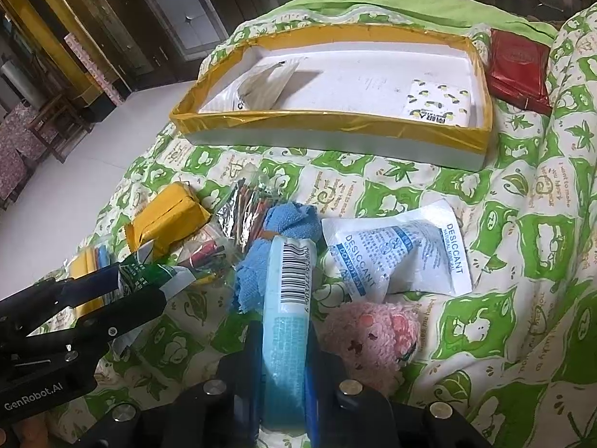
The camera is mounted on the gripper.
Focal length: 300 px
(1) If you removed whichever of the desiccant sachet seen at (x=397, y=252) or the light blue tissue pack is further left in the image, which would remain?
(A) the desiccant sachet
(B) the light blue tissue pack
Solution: A
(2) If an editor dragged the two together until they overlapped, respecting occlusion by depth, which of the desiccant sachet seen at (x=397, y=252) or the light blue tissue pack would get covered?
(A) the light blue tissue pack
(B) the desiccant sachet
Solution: B
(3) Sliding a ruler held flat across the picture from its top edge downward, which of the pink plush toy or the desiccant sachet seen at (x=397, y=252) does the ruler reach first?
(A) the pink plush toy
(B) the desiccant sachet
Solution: B
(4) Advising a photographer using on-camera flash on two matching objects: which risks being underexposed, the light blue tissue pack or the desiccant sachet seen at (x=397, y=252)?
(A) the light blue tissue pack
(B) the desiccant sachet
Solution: B
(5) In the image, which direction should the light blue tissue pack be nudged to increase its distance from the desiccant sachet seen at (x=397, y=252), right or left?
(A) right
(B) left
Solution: B
